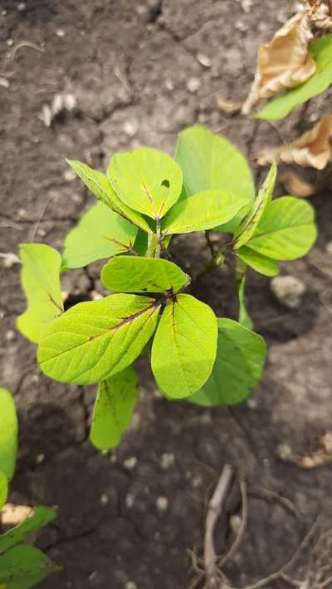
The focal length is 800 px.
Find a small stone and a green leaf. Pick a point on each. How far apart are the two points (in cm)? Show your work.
Small stone: at (288, 290), depth ≈ 37.8 cm
Green leaf: at (98, 338), depth ≈ 27.4 cm
Offset in the image plane ≈ 8.3 cm
Depth offset = 37.8 - 27.4 = 10.4 cm
Straight-line distance = √(offset in the image plane² + depth offset²) = √(8.3² + 10.4²) = 13.3 cm
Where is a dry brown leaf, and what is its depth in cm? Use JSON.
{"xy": [282, 61], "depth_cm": 34.6}
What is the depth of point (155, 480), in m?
0.372
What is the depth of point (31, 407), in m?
0.372
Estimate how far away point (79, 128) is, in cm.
38.9
